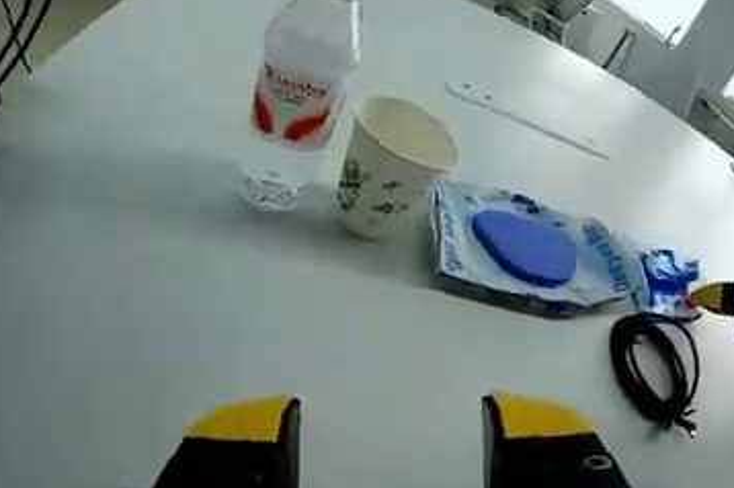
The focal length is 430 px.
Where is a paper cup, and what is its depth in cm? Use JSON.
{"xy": [386, 171], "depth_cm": 25.9}
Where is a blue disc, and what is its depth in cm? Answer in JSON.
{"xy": [532, 249], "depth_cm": 35.3}
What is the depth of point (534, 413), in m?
0.089
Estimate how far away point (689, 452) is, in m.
0.267
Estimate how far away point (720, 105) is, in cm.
227.1
